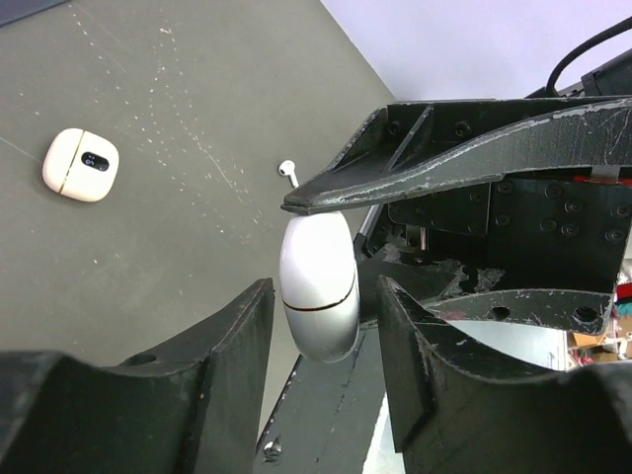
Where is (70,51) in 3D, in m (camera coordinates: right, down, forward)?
(-0.211, -0.156, 0.321)

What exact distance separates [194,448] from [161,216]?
29.0cm

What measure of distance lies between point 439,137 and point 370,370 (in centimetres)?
32.2

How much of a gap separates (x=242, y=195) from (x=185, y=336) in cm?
31.4

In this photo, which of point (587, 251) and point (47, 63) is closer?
point (587, 251)

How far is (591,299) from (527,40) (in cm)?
62.0

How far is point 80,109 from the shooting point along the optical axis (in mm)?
312

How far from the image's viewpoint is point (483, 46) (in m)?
0.642

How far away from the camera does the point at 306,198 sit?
12.8 cm

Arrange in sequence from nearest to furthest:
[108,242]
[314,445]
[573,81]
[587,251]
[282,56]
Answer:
1. [587,251]
2. [108,242]
3. [314,445]
4. [282,56]
5. [573,81]

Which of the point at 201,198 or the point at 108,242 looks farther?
the point at 201,198

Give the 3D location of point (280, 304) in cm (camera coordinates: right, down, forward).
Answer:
(-4.0, 6.6, 38.3)

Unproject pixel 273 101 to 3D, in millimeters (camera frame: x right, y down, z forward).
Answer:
(-59, -166, 470)

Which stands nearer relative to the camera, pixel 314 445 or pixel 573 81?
pixel 314 445

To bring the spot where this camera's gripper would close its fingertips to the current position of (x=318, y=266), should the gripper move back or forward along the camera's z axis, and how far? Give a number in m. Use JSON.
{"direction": "back", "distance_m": 0.040}

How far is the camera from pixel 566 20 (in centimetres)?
58.0

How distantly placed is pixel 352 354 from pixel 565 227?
0.298 m

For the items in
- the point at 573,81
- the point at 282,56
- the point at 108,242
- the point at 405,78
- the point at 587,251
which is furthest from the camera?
the point at 405,78

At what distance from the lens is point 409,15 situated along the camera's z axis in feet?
2.113

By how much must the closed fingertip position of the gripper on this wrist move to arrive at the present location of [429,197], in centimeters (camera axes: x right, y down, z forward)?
(5.0, -3.8, 3.4)

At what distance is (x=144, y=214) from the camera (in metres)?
0.319

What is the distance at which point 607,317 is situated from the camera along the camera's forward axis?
0.496 ft

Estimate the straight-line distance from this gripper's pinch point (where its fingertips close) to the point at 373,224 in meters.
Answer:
0.369

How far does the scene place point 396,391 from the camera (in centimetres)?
10.6

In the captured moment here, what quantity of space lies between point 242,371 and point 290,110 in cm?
43.5

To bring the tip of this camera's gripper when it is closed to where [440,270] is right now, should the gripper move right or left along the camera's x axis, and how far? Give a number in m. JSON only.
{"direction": "right", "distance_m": 0.052}

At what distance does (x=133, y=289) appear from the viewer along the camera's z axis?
0.295 metres
